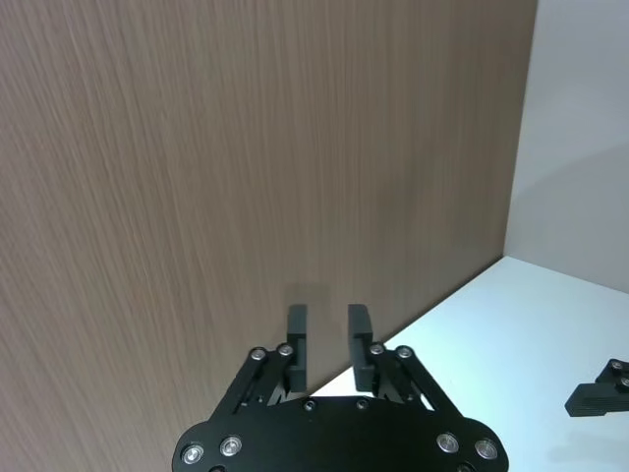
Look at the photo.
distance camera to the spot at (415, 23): 40cm
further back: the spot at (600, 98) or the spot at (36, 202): the spot at (600, 98)
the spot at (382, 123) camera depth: 41cm
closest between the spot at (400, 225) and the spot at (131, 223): the spot at (131, 223)
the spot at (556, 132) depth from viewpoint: 58cm
